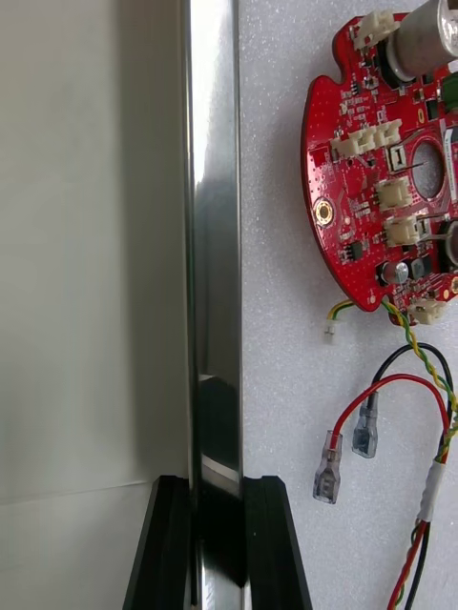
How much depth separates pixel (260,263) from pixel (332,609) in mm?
32 millimeters
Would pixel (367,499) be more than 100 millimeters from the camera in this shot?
yes
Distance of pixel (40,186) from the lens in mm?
89 millimeters
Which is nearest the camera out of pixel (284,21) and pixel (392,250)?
pixel (284,21)
